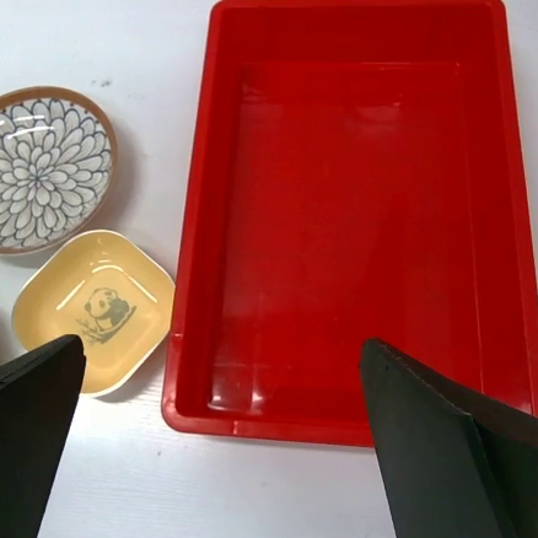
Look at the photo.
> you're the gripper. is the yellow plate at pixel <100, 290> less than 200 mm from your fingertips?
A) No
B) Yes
A
